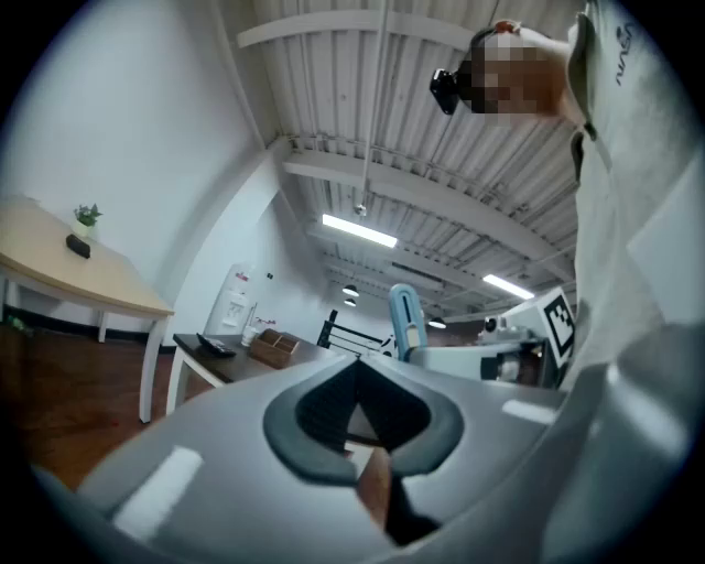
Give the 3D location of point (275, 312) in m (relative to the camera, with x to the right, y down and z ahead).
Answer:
(-1.723, 0.770, 3.496)

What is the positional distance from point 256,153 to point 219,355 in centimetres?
218.5

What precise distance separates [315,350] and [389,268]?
2.946m

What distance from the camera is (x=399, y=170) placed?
5.634 ft

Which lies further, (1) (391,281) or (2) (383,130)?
(1) (391,281)

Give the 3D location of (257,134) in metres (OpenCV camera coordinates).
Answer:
(-1.075, -1.613, 1.369)

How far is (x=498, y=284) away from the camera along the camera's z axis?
6.856 ft

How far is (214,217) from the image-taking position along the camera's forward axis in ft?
4.350

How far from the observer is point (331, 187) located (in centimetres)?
240.9

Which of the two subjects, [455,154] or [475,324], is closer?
[455,154]

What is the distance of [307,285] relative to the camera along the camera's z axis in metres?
4.714

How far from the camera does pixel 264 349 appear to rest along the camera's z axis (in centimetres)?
67.1

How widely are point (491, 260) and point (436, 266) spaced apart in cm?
106.6

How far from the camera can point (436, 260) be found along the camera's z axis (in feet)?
10.517

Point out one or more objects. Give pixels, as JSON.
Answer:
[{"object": "knife", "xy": [404, 321]}]

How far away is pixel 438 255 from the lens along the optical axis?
9.817ft

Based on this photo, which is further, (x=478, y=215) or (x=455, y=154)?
(x=478, y=215)

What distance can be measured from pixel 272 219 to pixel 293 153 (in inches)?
41.53
